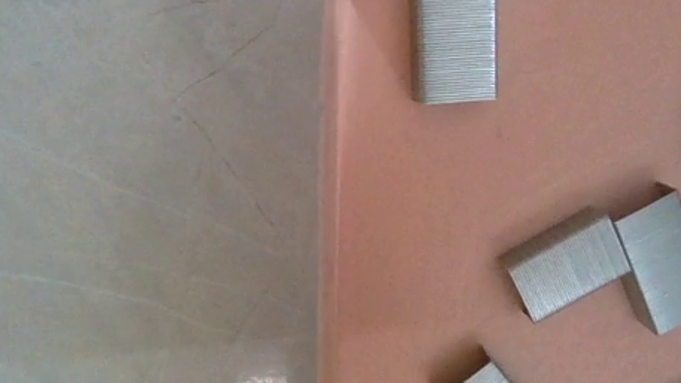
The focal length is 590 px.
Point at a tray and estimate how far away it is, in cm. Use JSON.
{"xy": [552, 32], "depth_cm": 9.6}
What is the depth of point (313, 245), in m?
0.10
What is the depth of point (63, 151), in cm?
9.6
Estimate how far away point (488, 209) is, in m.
0.10
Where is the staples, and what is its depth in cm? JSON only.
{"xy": [455, 14], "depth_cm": 9.3}
